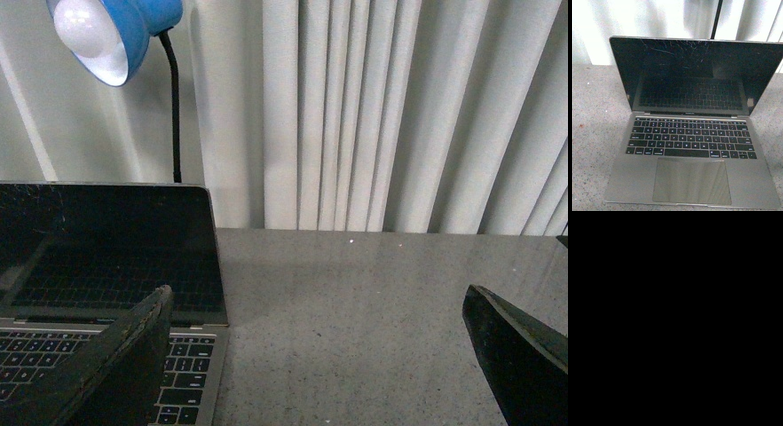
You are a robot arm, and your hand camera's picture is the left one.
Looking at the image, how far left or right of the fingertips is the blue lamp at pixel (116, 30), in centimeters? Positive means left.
17.5
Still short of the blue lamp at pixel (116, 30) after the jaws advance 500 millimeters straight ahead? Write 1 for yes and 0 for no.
0
